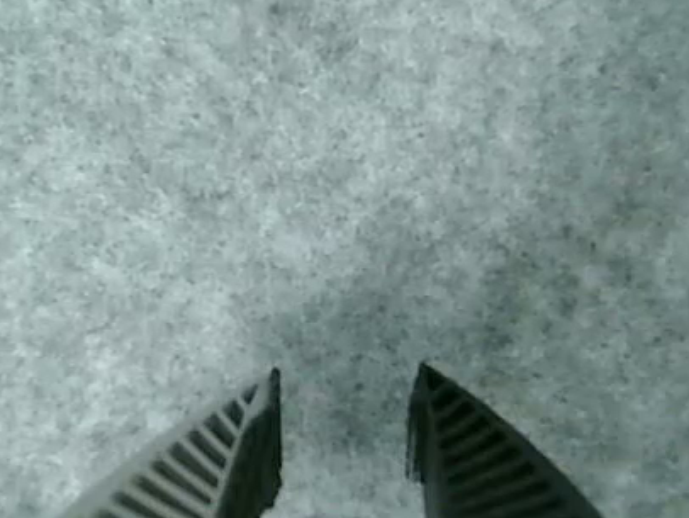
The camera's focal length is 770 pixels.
Prompt: am i right that pixel [343, 316] is further from camera than pixel [240, 508]
(Y/N)
Response: Y.

Prompt: What's the depth to pixel [423, 118], in mm?
Response: 131 mm.

Prompt: At what distance from the camera does pixel [16, 95] appear, in mm?
Response: 123 mm.

Prompt: What distance separates pixel [457, 337] from the camera, in mm?
Response: 137 mm.

Prompt: How far is pixel [518, 294] from me, looking through this camera, in mm?
Response: 137 mm.

Prompt: Measure pixel [423, 118] to pixel [255, 326], straight line. Use mm.
Response: 46 mm.

